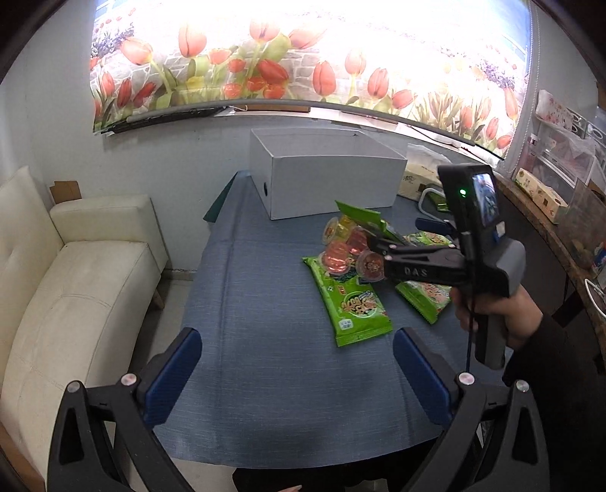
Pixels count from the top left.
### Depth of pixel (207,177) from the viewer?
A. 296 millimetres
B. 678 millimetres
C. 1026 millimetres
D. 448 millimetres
B

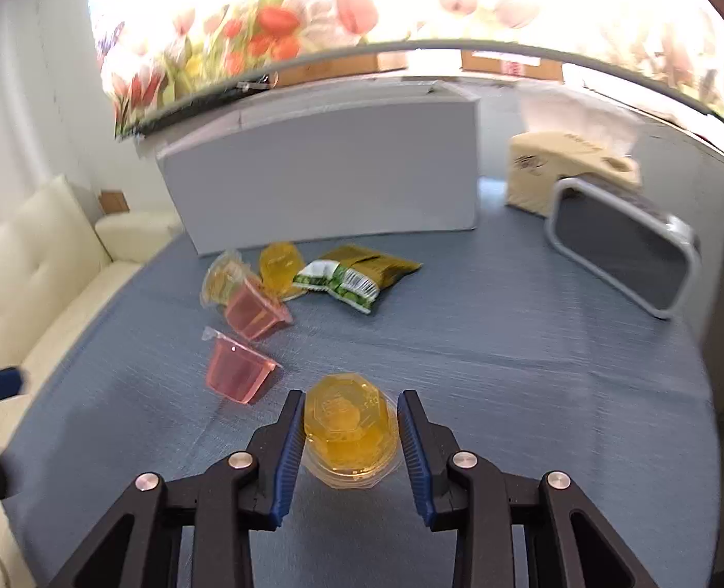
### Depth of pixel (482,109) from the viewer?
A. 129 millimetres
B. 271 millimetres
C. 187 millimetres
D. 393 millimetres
D

